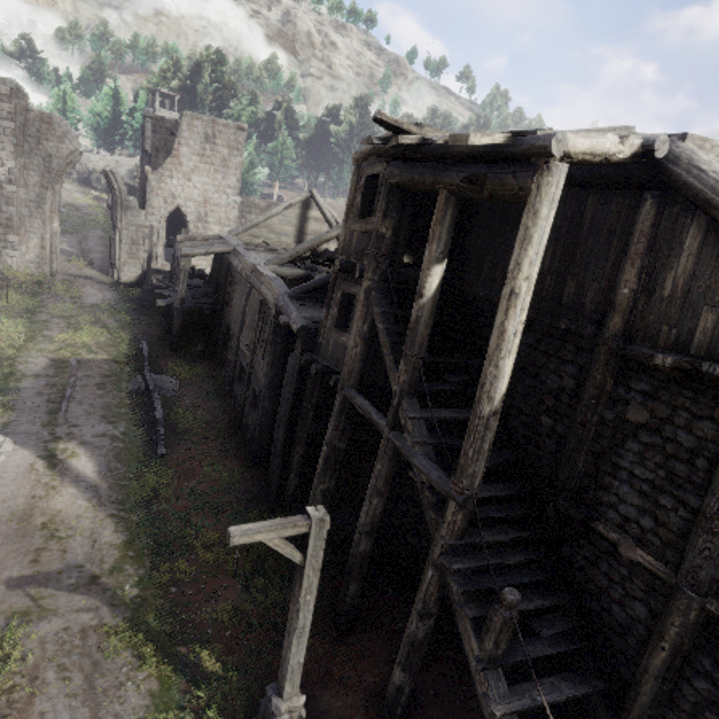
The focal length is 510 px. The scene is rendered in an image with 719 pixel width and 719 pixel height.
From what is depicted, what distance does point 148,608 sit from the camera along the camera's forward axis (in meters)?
11.1

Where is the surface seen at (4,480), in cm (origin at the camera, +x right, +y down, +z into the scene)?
(-988, 334, 1380)

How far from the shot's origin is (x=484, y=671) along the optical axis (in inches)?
303

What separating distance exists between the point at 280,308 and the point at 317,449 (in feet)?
18.2

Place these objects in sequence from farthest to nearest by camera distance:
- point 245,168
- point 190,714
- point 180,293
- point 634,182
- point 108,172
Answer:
point 245,168 → point 108,172 → point 180,293 → point 190,714 → point 634,182

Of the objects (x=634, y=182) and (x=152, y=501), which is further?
(x=152, y=501)

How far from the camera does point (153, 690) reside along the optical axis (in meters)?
9.47

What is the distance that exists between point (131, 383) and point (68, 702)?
13.8m

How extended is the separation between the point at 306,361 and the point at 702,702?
1048 centimetres

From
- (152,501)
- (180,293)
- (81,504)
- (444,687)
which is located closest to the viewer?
(444,687)

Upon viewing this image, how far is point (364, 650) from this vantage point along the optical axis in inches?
448

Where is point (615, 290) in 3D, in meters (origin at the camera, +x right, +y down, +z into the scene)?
(4.18, -1.14, 8.68)

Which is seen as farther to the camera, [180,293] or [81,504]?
[180,293]

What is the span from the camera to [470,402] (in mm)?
11725

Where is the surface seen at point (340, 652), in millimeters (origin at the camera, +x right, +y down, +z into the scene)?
(-446, 6436, 11263)

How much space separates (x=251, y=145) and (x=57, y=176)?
47.8 meters

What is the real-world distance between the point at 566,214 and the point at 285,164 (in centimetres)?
7554

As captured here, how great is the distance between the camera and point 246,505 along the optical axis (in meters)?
15.4

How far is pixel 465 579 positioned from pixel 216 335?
20.6m

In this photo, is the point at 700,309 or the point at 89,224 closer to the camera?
the point at 700,309

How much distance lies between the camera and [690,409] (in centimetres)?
762

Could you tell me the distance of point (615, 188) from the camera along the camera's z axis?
29.0 feet

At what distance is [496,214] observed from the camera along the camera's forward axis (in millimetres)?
11380
